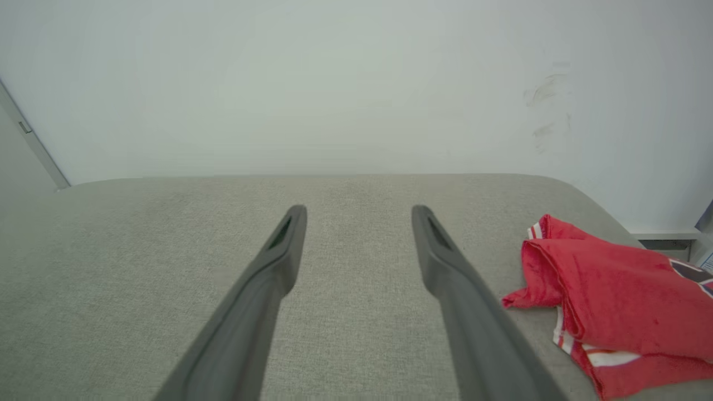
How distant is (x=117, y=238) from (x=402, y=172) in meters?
0.586

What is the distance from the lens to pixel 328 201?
432 mm

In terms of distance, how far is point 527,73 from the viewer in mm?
562

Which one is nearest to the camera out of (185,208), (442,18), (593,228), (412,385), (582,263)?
(412,385)

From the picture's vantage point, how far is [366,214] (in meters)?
0.394

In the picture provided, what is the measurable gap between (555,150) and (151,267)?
0.818 meters

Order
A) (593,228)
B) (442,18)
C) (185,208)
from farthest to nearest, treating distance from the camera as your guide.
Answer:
(442,18) > (185,208) > (593,228)

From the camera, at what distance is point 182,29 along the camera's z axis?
58.8 centimetres

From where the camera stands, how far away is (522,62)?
1.813 feet

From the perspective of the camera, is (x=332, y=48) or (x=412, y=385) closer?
(x=412, y=385)

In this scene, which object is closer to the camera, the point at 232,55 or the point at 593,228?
the point at 593,228

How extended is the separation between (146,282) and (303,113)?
478mm

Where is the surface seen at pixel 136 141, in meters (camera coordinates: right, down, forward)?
(-0.619, -0.159, 0.753)

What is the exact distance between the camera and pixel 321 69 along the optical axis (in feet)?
1.976

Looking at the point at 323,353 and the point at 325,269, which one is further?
the point at 325,269

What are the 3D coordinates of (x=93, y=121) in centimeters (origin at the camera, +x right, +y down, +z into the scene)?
(-73.8, -21.3, 73.7)

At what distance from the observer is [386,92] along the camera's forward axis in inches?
24.14

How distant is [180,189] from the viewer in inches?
20.24

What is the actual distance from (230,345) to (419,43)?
2.072ft

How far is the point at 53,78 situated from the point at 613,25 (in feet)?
4.357

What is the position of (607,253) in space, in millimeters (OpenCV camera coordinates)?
(253, 57, 263)

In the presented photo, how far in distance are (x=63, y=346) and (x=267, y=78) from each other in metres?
0.571

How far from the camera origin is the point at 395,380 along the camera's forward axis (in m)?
0.216
